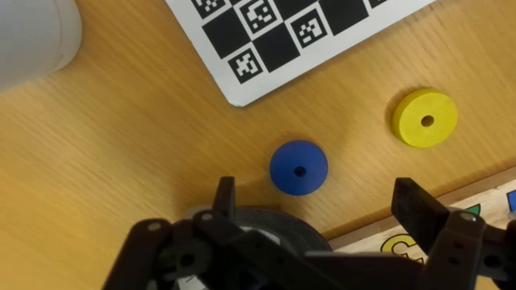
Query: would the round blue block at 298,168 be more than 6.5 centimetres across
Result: No
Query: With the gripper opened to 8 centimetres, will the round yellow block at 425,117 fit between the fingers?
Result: Yes
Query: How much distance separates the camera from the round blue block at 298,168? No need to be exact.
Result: The round blue block at 298,168 sits about 20 centimetres away.
